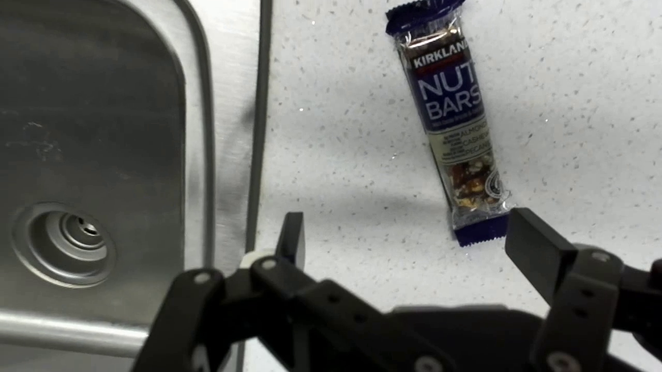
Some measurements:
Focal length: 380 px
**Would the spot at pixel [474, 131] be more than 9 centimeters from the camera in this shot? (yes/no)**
yes

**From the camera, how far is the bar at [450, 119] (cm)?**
21.4 centimeters

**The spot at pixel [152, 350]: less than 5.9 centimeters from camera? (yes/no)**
no

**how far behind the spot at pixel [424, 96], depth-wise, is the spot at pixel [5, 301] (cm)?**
25.4 centimeters

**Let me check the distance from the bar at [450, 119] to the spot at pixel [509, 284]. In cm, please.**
15.5 centimeters

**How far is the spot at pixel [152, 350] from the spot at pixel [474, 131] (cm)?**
19.2 centimeters

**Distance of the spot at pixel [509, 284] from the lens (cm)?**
29.1 centimeters

